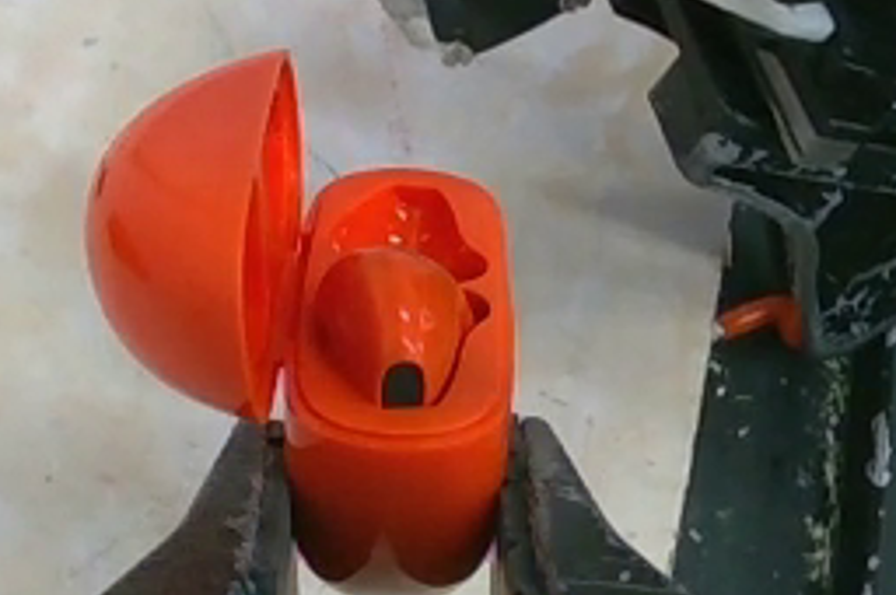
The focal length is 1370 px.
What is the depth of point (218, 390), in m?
0.114
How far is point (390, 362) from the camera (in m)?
0.113
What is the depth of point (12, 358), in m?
0.270
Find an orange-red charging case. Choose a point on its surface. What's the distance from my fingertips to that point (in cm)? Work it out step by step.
Where the fingertips would meet: at (408, 455), depth ≈ 14.9 cm
Orange-red charging case: at (369, 302), depth ≈ 11.6 cm
Forward = object depth − fingertip depth = 11.6 − 14.9 = -3.3 cm
Right of the fingertips ≈ -0.4 cm
Down from the fingertips ≈ -1.7 cm
Total distance = √(forward² + right² + down²) = √((-3.3)² + (-0.4)² + (-1.7)²) = 3.7 cm
